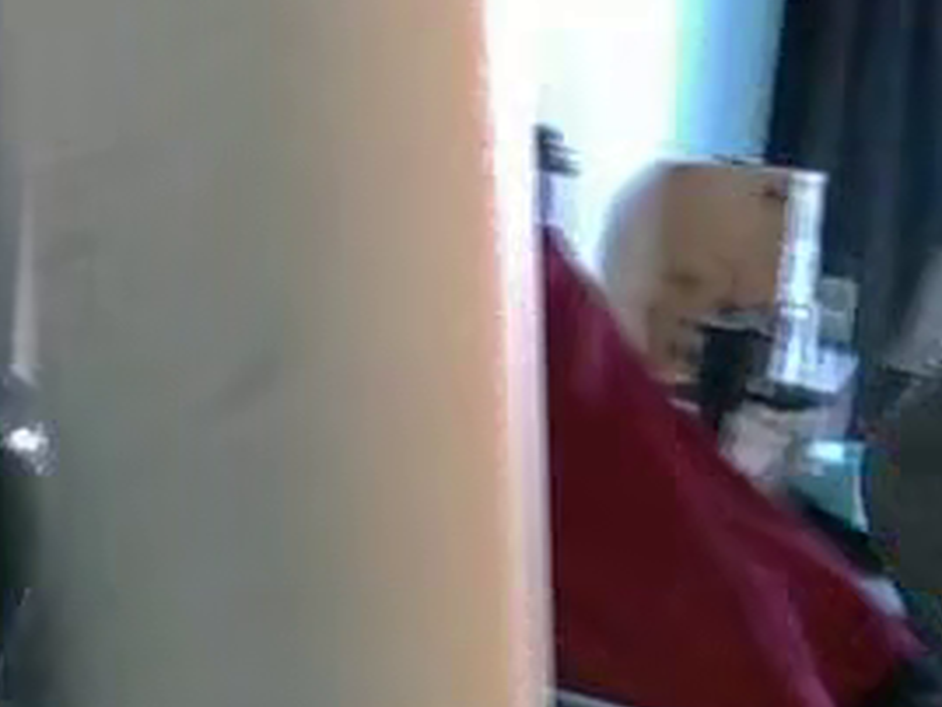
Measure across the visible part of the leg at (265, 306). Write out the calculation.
Actual span: about 2.8 cm
Edges: (36, 319), (526, 293)
Span in the image = sqrt((526 - 36)^2 + (319 - 293)^2) = 491 px
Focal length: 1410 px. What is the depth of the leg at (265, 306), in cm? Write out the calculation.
Depth = focal length * actual span / span in the image = 1410 * 2.8 / 491 = 8.0 cm
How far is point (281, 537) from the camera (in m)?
0.074
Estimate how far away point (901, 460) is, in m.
0.097
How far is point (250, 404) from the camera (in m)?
0.074
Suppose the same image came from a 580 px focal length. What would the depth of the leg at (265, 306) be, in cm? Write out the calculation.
Depth = focal length * actual span / span in the image = 580 * 2.8 / 491 = 3.3 cm
